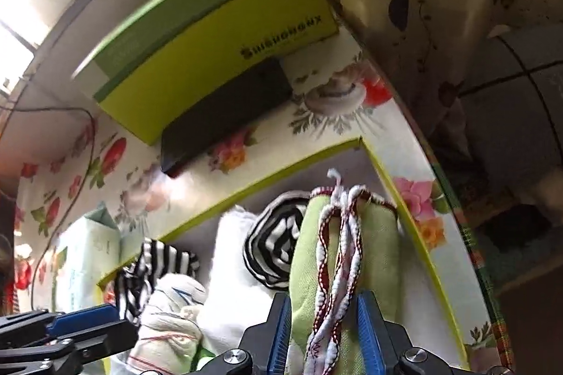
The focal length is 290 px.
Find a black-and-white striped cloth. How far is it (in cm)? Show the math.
Pixel: (273, 236)
Edge pixels: (262, 283), (283, 193)
Apparent span = √((283 − 262)² + (283 − 193)²) = 92 px
Actual span ≈ 5.7 cm
Depth = focal length × actual span / apparent span = 290 × 5.7 / 92 = 18.0 cm
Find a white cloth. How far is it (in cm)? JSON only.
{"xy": [166, 346], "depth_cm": 13.5}
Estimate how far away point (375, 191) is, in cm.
18.9
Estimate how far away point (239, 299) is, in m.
0.146
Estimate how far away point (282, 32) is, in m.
0.252
